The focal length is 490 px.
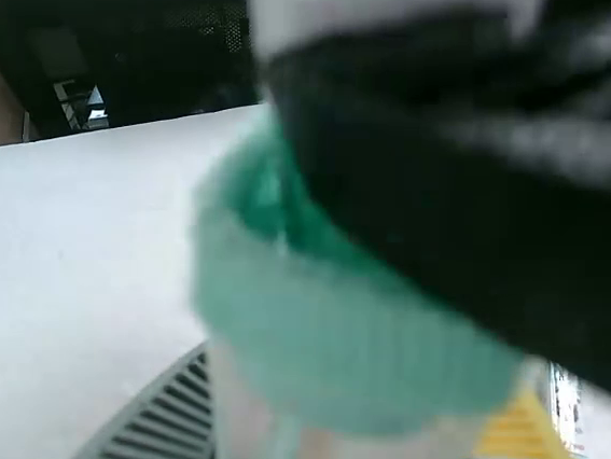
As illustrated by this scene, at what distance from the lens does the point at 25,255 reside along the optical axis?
348 mm

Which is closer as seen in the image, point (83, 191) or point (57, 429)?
point (57, 429)

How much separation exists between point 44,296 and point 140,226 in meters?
0.079

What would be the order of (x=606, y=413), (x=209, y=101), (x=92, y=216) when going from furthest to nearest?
1. (x=209, y=101)
2. (x=92, y=216)
3. (x=606, y=413)

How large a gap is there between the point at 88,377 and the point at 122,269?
80 millimetres

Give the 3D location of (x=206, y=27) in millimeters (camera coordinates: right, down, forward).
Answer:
(-117, -237, 572)

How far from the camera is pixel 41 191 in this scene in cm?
39.9

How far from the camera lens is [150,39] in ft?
1.895

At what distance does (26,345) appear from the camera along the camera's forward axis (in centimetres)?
29.3

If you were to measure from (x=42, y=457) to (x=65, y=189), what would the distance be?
0.224 meters

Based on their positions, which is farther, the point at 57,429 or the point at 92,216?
the point at 92,216

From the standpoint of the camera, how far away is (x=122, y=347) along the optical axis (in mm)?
288

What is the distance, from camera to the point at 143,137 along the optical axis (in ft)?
1.461

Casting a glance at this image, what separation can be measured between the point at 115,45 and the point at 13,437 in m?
0.476

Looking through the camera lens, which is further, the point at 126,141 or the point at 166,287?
the point at 126,141

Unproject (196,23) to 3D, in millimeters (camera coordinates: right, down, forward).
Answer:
(-127, -240, 566)

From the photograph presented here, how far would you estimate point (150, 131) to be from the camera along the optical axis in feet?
1.482

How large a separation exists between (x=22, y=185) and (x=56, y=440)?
23.9cm

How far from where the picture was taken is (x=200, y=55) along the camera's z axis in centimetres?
59.4

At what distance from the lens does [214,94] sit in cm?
63.2

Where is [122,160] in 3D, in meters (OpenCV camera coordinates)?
(-0.160, -0.061, 0.423)

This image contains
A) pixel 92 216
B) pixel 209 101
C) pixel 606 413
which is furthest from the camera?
pixel 209 101

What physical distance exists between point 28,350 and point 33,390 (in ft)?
0.096
